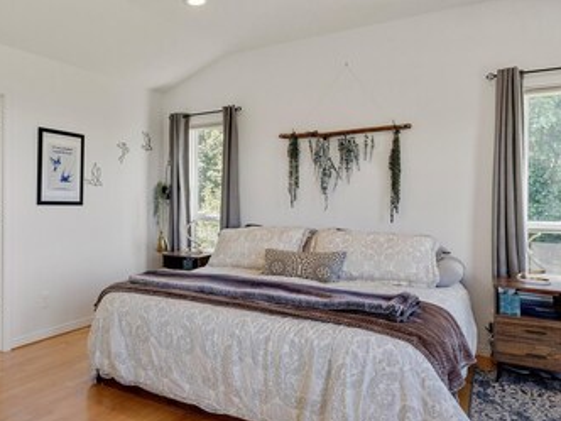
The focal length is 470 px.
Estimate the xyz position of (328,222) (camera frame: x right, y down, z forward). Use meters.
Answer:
(0.40, 0.10, 4.58)

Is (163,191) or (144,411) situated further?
(163,191)

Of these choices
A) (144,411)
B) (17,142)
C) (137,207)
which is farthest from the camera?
(137,207)

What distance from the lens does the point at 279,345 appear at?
7.92ft

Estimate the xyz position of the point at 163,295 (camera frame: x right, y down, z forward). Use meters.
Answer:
(-0.75, 0.53, 2.85)

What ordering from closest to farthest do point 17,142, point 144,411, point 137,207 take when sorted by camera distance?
point 144,411
point 17,142
point 137,207

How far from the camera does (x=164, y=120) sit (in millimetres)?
5414

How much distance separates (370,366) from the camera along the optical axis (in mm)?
2244

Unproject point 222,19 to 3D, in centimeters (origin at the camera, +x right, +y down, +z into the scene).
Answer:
(-52, -164, 395)

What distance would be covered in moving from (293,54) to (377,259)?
2212 millimetres

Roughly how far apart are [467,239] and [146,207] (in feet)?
10.6

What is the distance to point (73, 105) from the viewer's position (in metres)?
4.18

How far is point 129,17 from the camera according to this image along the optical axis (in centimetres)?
363

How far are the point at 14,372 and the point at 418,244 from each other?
3.15 m

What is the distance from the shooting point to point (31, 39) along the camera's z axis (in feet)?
11.4

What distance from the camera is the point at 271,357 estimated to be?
2428mm

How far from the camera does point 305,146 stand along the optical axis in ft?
15.4

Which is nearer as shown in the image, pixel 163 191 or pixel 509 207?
pixel 509 207

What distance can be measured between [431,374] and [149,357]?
153 cm

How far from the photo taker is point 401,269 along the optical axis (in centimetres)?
374

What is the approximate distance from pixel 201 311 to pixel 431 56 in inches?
118

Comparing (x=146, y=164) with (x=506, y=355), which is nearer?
(x=506, y=355)

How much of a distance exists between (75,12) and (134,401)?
284 cm
